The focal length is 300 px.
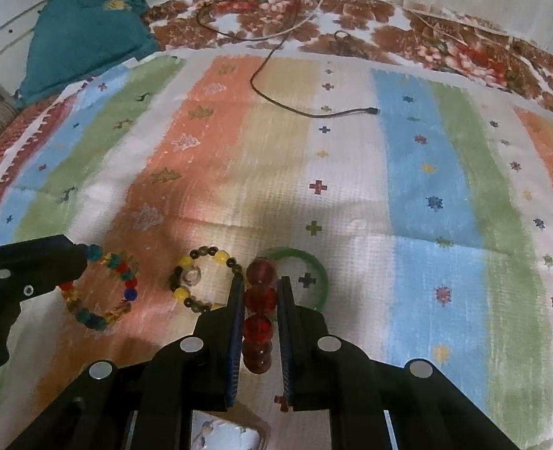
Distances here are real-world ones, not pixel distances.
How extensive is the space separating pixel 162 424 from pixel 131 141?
0.435 metres

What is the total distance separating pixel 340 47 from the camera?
56.5 cm

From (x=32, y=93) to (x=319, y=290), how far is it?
2.688ft

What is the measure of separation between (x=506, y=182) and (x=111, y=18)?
97.8cm

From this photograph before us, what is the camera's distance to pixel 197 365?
74mm

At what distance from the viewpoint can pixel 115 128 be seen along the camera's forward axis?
0.425 meters

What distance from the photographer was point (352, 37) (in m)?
0.581

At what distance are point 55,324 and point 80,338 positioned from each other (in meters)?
0.040

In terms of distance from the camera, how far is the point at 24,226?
318 millimetres

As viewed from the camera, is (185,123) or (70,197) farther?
(185,123)

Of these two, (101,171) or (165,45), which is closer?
(101,171)

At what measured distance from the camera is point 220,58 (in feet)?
1.762

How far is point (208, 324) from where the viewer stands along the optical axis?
91mm

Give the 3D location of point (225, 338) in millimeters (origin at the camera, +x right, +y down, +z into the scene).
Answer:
(-15, 34, 84)

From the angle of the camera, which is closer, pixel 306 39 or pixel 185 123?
pixel 185 123

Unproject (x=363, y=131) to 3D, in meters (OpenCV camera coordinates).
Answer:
(0.125, -0.131, 0.393)

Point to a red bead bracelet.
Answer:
[259,316]

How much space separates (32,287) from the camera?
3.54 inches
